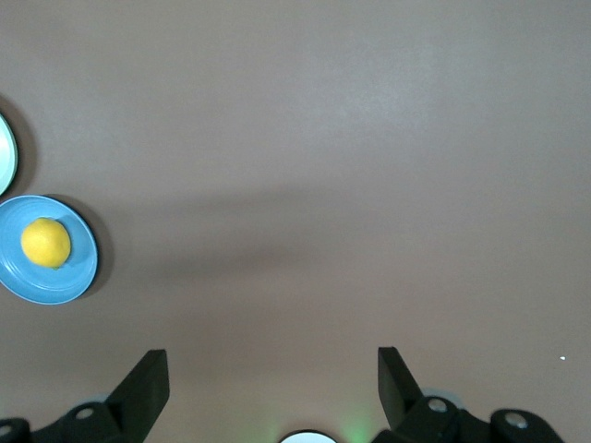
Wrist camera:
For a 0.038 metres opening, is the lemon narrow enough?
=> no
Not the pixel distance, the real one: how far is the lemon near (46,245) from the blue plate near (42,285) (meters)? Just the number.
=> 0.115
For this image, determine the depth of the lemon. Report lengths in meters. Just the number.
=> 0.583
